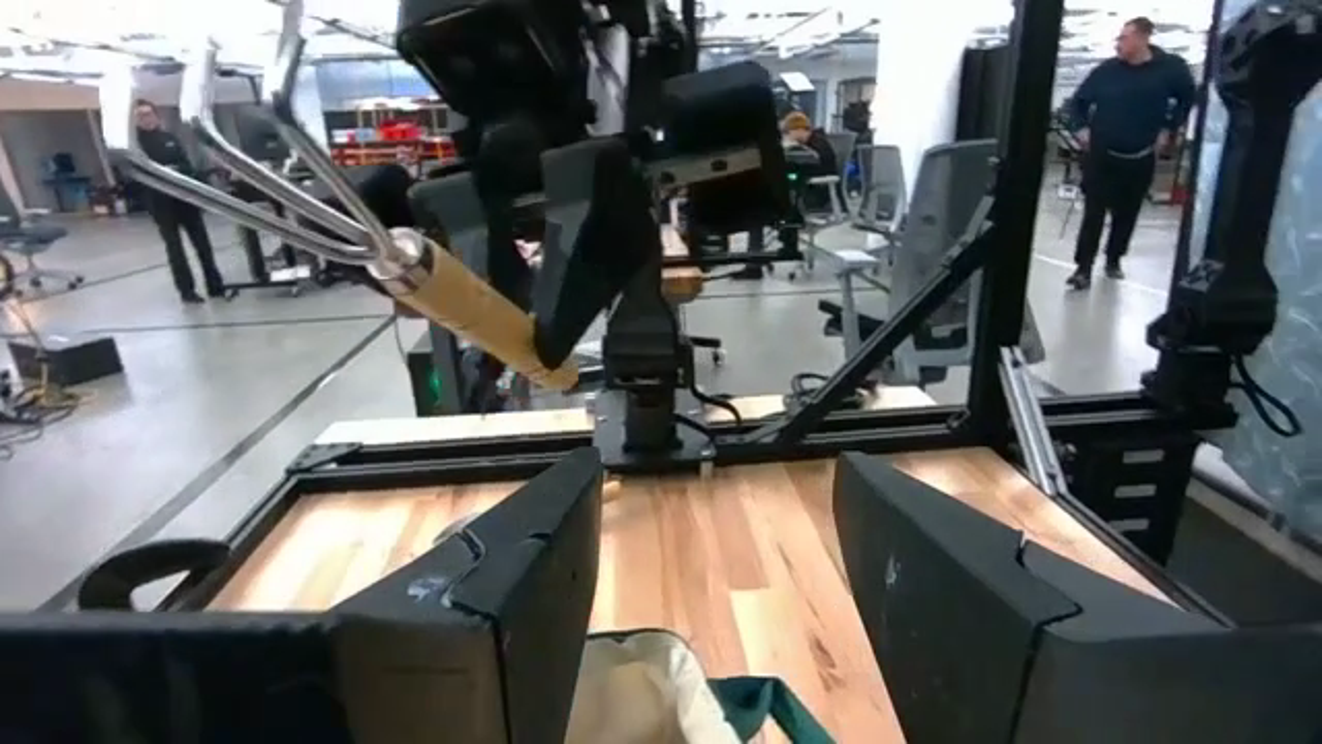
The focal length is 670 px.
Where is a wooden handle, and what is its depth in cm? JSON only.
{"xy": [457, 298], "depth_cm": 18.3}
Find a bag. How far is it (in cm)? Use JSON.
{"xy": [649, 701], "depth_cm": 27.8}
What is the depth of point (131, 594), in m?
0.544
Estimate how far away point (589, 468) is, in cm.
9.7
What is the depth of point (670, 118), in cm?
23.7
